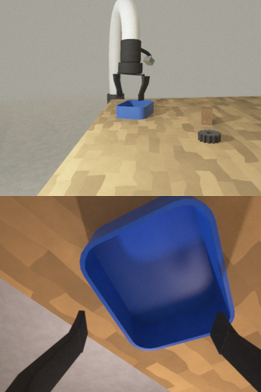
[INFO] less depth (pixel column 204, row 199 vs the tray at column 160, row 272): pixel column 204, row 199
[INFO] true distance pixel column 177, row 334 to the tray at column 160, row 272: 6.9 cm
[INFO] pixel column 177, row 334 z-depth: 20.0 cm
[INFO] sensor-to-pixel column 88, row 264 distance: 15.8 cm
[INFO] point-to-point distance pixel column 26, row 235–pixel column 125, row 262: 9.7 cm
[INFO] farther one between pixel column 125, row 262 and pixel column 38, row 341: pixel column 38, row 341
